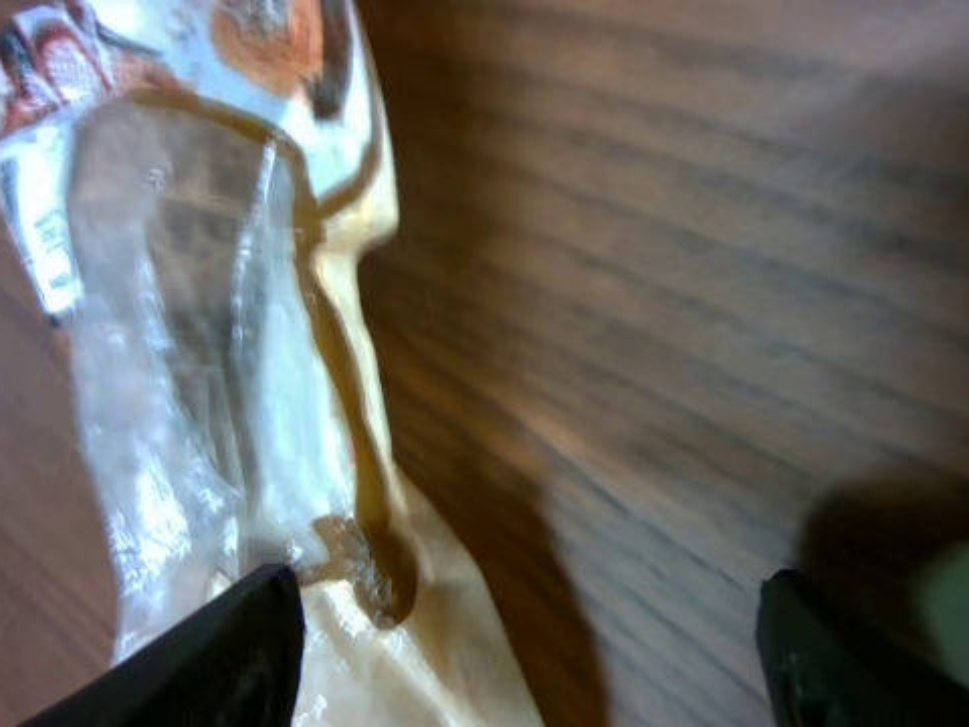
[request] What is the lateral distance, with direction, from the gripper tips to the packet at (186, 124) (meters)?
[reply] left 0.066 meters
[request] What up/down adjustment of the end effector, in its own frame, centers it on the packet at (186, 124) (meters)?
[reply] up 0.061 meters
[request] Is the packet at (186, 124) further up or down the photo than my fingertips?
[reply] up
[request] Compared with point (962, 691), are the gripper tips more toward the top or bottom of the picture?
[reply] top
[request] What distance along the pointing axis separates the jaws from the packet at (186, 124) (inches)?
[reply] approx. 2.1 inches
